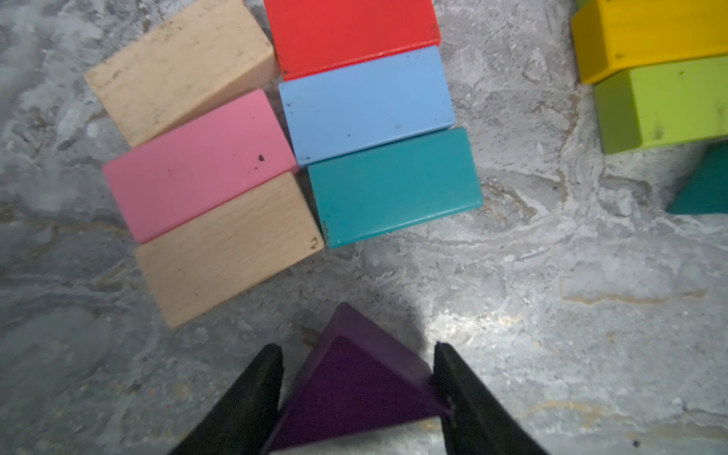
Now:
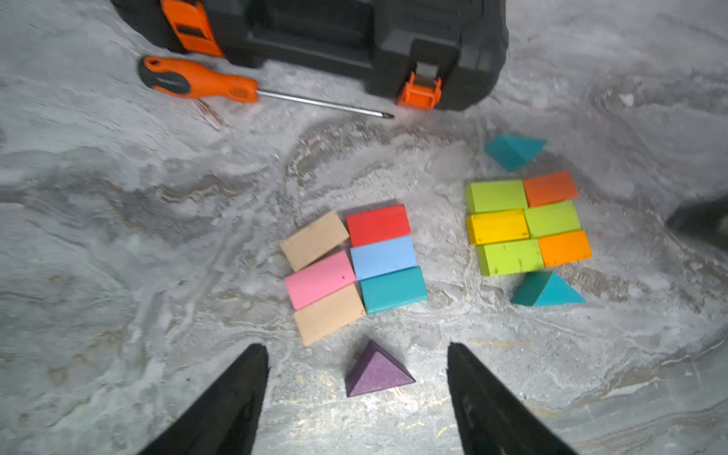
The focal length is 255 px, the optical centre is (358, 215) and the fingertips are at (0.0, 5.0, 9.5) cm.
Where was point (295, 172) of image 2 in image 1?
out of view
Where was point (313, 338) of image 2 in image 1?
[192, 307]
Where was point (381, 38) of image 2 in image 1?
out of view
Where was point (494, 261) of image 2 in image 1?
[653, 110]
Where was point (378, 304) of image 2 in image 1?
[356, 223]
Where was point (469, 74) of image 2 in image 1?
out of view
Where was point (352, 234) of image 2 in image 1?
[282, 47]
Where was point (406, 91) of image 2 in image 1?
out of view
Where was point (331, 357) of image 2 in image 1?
[255, 344]
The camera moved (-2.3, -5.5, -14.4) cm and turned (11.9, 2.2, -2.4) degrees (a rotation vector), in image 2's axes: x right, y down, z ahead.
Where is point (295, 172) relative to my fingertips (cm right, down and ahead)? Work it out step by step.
In image 1: out of view, so can't triangulate
Depth by eye ~ 26.5 cm
Right of the camera ~ -6.5 cm
Down from the camera ~ -4.2 cm
Offset = (right, down, depth) - fingertips = (-6.5, -4.2, 26.5) - (0.0, 5.0, 9.5) = (-6.5, -9.2, 17.0) cm
Between the fingers? no
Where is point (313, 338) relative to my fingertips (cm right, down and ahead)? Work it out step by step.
In image 1: (192, 307)
Lens distortion: small
Corrected for the turn = (192, 307) rotated by (-11.9, -2.2, 2.4) degrees = (154, 368)
Parallax in x = 154 - 313 = -159 px
Pixels from centre = 154 - 358 = -204 px
Depth = (focal length * move right - pixels from centre * move ahead) / parallax = (255 * (-2.3) - (-204) * (-14.4)) / (-159) = (-586.5 - 2937.6) / (-159) = -3524.1 / (-159) = 22.2 cm
Right of the camera ~ -3.9 cm
Down from the camera ~ 10.0 cm
Offset = (right, down, depth) - fingertips = (-3.9, 10.0, 22.2) - (0.0, 5.0, 9.5) = (-3.9, 5.0, 12.7) cm
Between the fingers? no
